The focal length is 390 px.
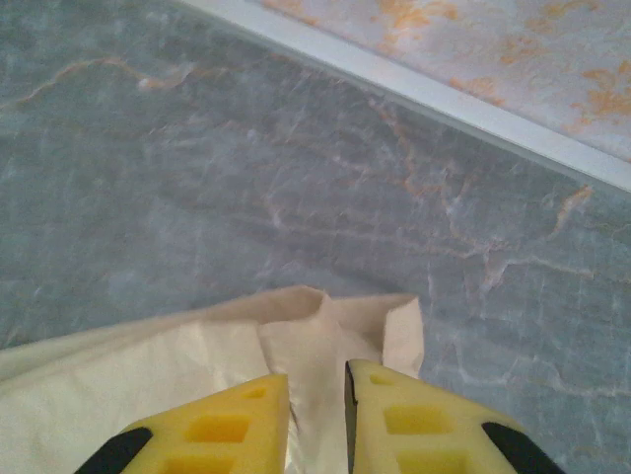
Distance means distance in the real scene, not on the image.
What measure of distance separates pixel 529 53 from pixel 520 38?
1.3cm

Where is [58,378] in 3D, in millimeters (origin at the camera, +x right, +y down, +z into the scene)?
(-127, 71, 193)

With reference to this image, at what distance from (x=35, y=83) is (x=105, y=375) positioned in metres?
0.178

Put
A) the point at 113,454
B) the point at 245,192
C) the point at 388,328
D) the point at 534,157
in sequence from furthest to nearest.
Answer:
the point at 534,157
the point at 245,192
the point at 388,328
the point at 113,454

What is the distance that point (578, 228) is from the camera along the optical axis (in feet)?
0.817

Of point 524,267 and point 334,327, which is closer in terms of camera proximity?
point 334,327

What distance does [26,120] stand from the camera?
0.227 metres

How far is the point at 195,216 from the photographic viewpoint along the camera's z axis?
22.7 cm

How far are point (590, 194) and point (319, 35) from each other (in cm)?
20.7

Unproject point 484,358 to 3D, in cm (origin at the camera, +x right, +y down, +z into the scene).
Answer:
(10.3, 7.2, 22.9)

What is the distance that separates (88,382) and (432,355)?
18.6 cm

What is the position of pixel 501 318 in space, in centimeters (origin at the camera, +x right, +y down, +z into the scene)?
(11.6, 4.9, 23.4)

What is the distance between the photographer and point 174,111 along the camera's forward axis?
23.7cm

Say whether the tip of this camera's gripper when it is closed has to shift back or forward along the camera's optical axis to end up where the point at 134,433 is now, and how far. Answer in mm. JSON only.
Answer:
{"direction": "back", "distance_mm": 31}

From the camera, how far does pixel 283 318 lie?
21.9 cm

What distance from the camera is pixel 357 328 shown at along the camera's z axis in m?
0.217

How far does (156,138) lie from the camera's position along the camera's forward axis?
0.764ft

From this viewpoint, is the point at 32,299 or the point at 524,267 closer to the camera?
the point at 32,299

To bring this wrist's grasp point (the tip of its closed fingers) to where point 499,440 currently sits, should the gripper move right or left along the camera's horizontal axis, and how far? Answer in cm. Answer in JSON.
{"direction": "right", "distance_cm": 2.7}

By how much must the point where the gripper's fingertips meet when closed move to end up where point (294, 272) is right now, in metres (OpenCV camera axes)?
(-0.011, -0.015, 0.134)

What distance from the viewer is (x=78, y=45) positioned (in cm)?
23.8

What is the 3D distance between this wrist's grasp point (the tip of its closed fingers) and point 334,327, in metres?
0.116

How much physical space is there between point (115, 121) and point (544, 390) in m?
0.304

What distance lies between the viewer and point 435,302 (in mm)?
232

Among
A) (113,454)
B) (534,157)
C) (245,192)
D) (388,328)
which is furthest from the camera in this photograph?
(534,157)

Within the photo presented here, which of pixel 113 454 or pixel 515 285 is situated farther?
pixel 515 285

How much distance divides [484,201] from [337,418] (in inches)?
6.23
